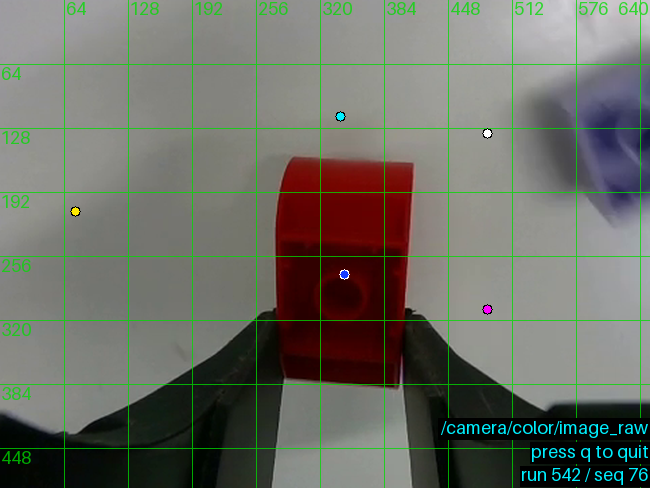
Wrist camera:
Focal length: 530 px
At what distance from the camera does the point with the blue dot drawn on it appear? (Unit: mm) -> 125 mm
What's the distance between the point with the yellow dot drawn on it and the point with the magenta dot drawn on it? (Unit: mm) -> 135 mm
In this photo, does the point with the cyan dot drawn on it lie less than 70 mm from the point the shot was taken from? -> no
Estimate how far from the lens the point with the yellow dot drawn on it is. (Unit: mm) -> 176 mm
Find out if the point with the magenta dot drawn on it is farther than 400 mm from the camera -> no
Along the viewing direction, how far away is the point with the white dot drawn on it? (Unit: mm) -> 142 mm
